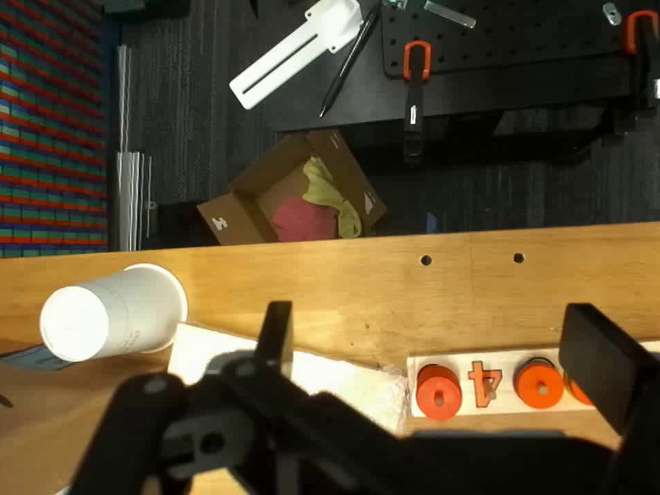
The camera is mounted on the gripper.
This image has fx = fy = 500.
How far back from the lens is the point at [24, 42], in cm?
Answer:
118 cm
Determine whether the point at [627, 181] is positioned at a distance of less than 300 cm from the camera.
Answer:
yep
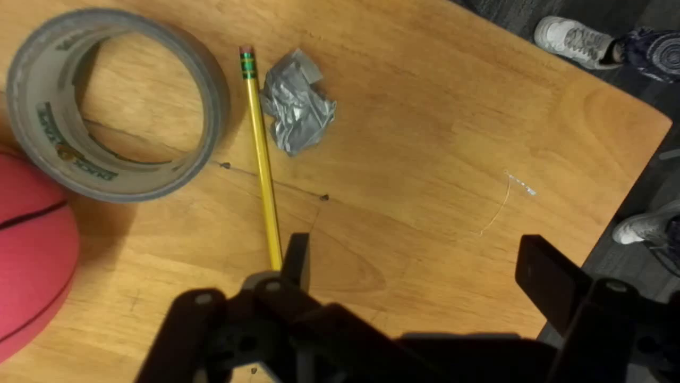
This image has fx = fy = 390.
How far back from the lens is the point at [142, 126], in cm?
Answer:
23 cm
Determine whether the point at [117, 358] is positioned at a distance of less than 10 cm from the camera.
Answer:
nope
